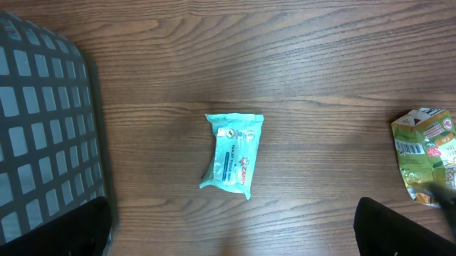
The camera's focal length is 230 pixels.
What's the left-right separation from the fingertips to the green packet at (423, 129)?
A: right by 251 millimetres B: left by 251 millimetres
A
Would a 300 millimetres advance of the TCP along its approach vector fall short of the green packet at (423, 129)?
A: Yes B: No
B
What's the along-axis gap between the gripper tips and the teal packet at (236, 127)?
A: 497 millimetres B: 238 millimetres
B
The teal packet at (236, 127) sits on which side of the fingers, left or right?
A: right B: left
A
